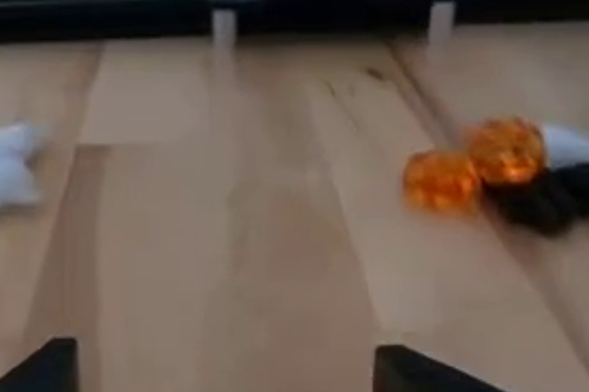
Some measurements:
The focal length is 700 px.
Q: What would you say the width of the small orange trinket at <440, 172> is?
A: 0.9 inches.
